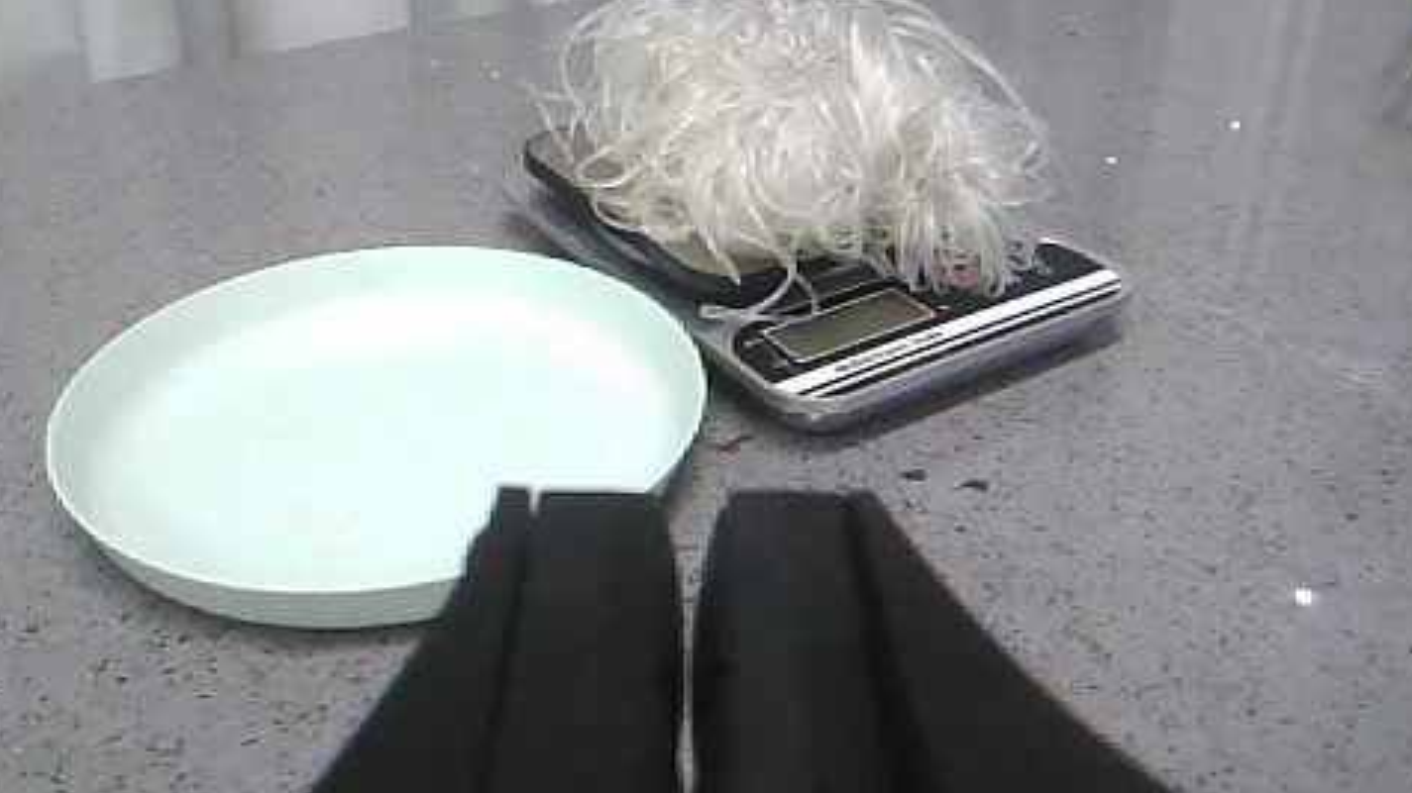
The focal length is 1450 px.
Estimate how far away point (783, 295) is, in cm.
47.2
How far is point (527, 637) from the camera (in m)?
0.093
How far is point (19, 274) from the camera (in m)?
0.534
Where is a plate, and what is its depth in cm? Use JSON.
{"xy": [286, 452], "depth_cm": 42.3}
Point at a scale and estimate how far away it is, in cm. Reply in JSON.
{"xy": [848, 351], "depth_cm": 44.3}
